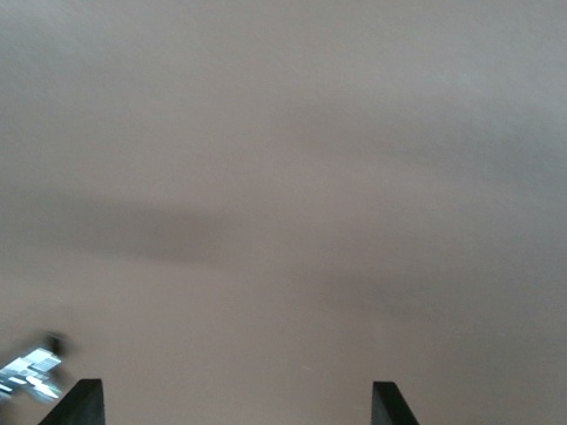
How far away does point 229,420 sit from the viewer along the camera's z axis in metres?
0.321

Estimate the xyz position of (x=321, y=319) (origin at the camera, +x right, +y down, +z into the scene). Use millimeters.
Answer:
(25, 71, 299)

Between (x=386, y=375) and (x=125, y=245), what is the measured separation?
197 millimetres

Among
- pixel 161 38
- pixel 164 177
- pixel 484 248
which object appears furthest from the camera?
pixel 484 248

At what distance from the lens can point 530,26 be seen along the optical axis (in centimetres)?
25.1

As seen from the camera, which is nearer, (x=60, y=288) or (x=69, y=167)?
(x=69, y=167)

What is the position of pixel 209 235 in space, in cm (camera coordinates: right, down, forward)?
(-4.6, 1.4, 27.8)

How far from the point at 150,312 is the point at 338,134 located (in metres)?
0.164

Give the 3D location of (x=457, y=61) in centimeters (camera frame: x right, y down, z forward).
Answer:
(9.4, -8.2, 25.4)

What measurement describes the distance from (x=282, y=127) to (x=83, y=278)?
0.157 metres

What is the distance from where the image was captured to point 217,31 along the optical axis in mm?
244

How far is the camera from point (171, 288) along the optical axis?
28.8 centimetres

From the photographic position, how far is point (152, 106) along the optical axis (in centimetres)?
25.4

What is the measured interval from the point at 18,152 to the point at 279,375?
21.8cm

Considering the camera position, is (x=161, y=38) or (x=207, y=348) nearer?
(x=161, y=38)

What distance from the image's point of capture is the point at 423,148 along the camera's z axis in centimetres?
26.8

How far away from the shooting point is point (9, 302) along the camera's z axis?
28.6 cm

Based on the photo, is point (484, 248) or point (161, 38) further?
point (484, 248)

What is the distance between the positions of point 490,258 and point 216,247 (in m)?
0.173

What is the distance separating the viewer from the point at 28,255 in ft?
0.910

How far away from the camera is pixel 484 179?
0.275 metres

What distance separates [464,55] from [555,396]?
0.816 ft

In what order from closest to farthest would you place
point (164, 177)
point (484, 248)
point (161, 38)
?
point (161, 38), point (164, 177), point (484, 248)
